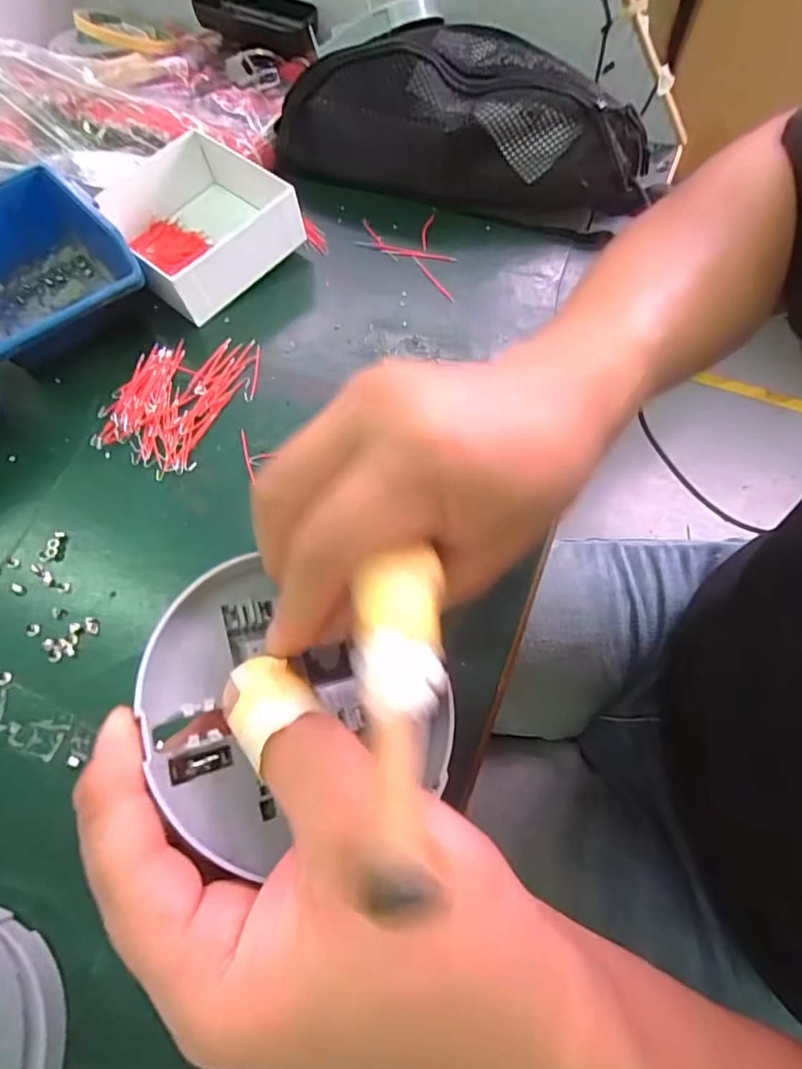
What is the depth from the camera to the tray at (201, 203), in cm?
38.4
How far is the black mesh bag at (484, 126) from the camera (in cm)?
40.8
